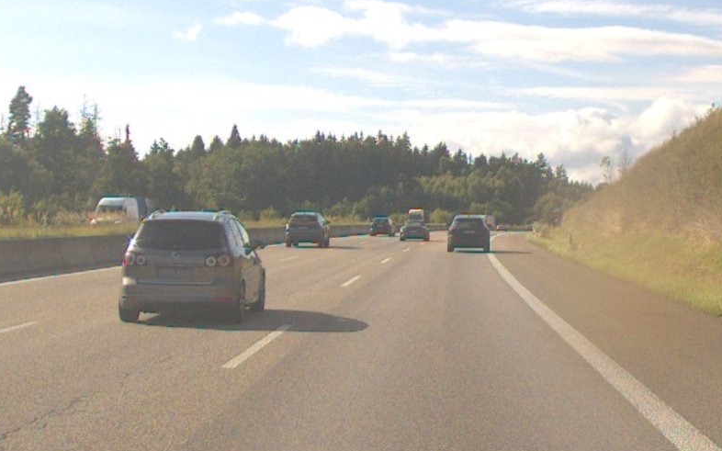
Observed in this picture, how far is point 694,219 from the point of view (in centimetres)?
4990

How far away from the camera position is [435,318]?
22.7 meters

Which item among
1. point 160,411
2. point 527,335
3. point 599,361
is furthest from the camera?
point 527,335

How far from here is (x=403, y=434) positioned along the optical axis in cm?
1062

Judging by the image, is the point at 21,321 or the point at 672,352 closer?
the point at 672,352

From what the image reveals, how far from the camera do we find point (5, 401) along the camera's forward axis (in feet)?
41.2

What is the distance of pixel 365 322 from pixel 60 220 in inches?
1098

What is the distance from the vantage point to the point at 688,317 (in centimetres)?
2298

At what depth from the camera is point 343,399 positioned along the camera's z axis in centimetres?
1265

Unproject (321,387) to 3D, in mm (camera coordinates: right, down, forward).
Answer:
(-354, 1393, 13460)

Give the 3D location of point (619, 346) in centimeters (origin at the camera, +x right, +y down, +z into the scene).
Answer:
(312, 139, 1775)

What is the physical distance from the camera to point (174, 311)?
19416 mm

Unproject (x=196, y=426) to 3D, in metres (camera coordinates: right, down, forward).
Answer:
(-1.20, 1.41, 10.99)

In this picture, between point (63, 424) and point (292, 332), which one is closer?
point (63, 424)

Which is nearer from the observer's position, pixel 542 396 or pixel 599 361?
pixel 542 396

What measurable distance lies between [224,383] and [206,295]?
573cm

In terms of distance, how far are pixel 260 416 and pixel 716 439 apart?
3452mm

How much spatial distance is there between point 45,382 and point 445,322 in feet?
28.1

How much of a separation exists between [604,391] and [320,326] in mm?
7952

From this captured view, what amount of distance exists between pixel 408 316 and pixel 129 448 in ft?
43.6

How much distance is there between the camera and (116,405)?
12206mm

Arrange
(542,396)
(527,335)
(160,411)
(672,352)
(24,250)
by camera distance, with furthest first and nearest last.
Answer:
(24,250)
(527,335)
(672,352)
(542,396)
(160,411)

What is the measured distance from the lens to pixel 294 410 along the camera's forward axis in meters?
11.9
